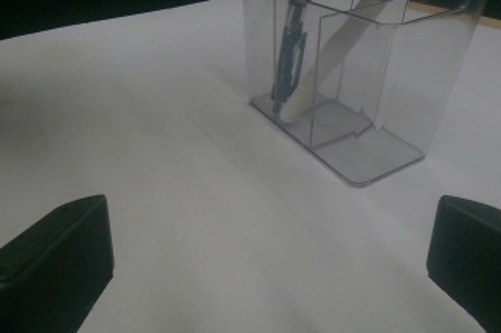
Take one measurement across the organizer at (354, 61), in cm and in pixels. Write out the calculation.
Physical size ≈ 12.9 cm
Edge pixels: (250, 92), (449, 92)
Size in pixels = 449 - 250 = 199 px
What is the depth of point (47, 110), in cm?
28.8
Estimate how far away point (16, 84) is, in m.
0.334
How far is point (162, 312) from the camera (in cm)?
14.0
